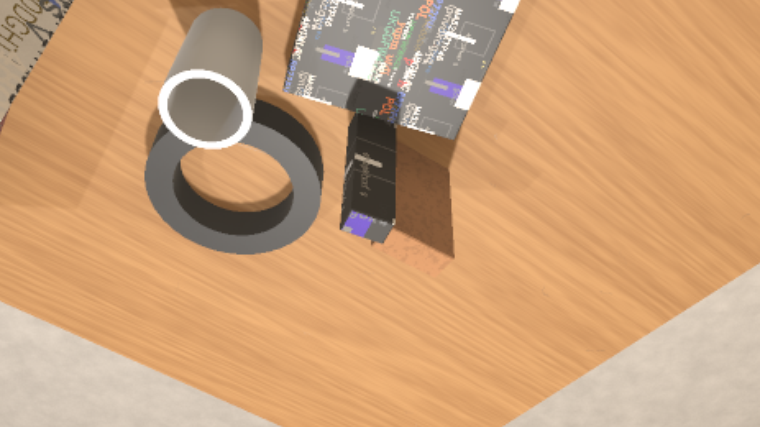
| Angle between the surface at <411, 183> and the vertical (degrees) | 0 |
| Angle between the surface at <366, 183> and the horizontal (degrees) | 90 |
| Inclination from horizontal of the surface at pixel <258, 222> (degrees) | 90 |
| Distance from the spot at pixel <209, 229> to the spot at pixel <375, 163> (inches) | 5 |
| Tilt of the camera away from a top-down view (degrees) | 41 |
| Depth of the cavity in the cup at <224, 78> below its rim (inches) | 3 |
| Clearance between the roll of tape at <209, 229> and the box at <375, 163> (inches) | 1 |
